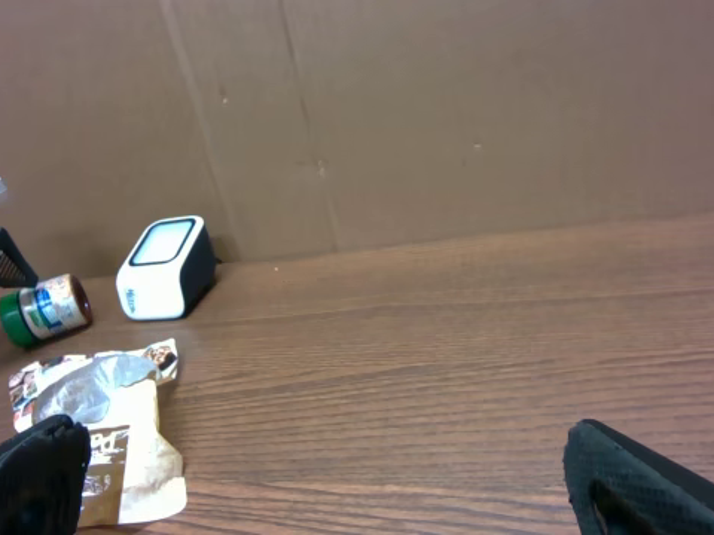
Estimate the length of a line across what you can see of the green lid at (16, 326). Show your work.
Physical span ≈ 6.5 cm
Endpoints: (4, 296), (25, 346)
Span in the image = √((25 − 4)² + (346 − 296)²) = 54 px
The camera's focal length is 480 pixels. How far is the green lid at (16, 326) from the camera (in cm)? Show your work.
Depth = focal length × physical span / span in the image = 480 × 6.5 / 54 = 57.8 cm
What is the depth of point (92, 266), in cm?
77.9
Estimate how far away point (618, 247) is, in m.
0.511
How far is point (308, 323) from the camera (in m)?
0.505
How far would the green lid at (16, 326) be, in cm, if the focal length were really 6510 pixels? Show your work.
Depth = focal length × physical span / span in the image = 6510 × 6.5 / 54 = 783.6 cm
